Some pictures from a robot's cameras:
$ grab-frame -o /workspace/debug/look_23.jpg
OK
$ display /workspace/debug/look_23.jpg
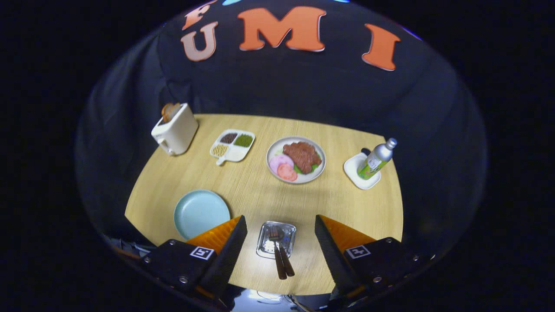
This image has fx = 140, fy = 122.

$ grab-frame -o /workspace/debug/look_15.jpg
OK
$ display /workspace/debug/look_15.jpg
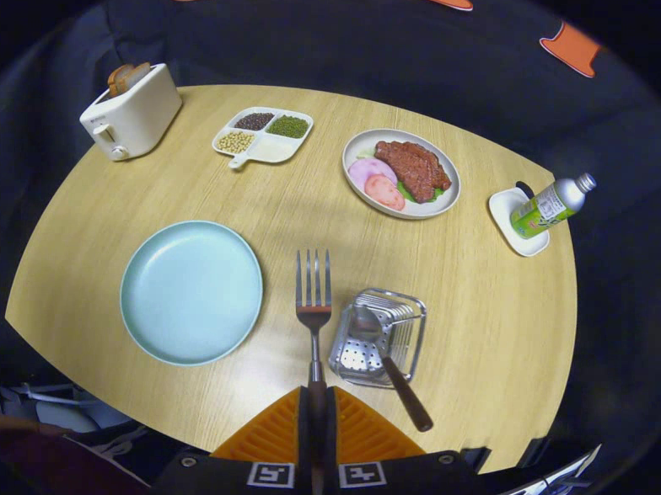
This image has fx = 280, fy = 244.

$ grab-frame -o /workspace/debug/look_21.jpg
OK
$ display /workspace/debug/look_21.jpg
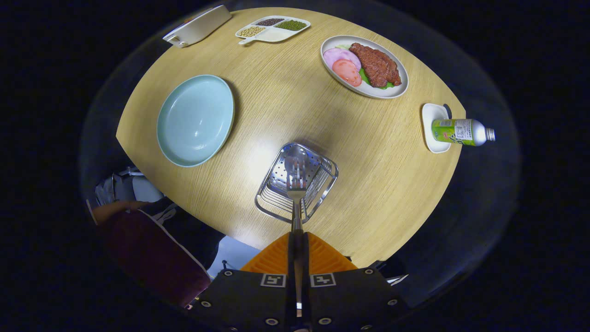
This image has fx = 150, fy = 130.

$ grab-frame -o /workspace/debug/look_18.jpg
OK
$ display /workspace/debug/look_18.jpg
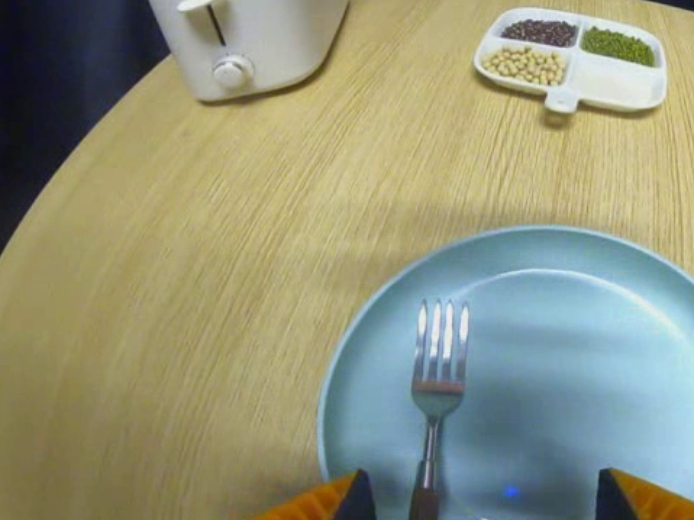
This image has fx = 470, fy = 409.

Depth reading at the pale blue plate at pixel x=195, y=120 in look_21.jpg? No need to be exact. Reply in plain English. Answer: 23 cm or so.
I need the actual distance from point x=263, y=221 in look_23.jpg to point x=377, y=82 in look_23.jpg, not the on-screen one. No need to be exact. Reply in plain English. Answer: About 70 cm.
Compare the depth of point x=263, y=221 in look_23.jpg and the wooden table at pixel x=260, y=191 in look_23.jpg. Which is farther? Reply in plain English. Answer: The wooden table at pixel x=260, y=191 in look_23.jpg is the farther one.
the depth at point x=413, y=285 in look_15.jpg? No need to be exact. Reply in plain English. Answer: About 36 cm from the camera.
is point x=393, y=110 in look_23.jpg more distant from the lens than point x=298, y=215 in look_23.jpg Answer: yes
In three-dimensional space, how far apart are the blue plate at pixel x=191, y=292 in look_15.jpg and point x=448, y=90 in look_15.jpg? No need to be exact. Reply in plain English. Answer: It comes to 67 cm.
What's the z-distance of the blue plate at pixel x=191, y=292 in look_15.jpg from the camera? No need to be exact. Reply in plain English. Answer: It's 32 cm away.
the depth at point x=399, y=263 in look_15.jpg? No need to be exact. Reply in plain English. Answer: Approximately 37 cm.
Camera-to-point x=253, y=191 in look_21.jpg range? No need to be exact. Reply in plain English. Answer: 28 cm from the camera.
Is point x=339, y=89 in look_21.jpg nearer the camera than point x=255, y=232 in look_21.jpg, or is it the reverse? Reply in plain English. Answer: I'd say point x=339, y=89 in look_21.jpg.
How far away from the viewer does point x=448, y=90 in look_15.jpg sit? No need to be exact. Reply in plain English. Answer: The depth is 48 cm.
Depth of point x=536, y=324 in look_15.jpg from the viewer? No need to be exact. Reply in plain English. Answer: Close to 34 cm.
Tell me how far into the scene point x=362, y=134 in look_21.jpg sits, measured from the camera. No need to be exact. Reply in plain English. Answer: It's 26 cm away.
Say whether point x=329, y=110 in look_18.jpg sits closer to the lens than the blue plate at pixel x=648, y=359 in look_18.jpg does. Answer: no
